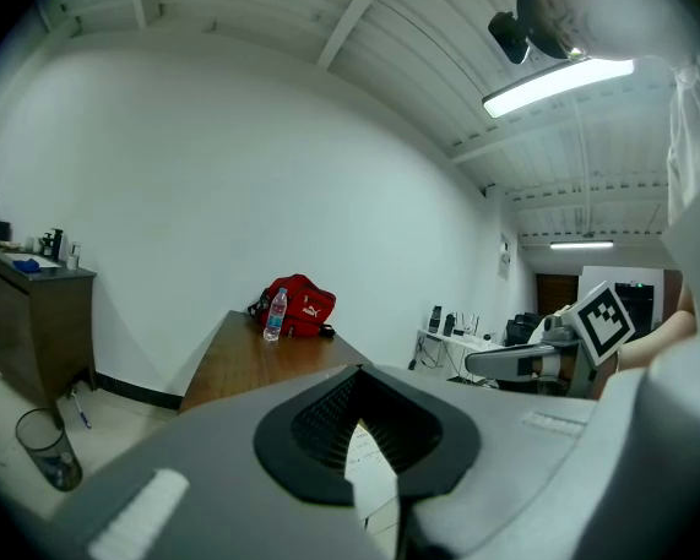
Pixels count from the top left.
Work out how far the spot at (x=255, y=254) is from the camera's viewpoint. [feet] 3.2 feet
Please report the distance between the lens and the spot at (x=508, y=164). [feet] 5.5 feet
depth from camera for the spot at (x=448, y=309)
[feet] 6.0 feet
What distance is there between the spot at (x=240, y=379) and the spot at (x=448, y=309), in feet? 6.4 feet
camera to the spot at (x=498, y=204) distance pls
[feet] 6.8 feet
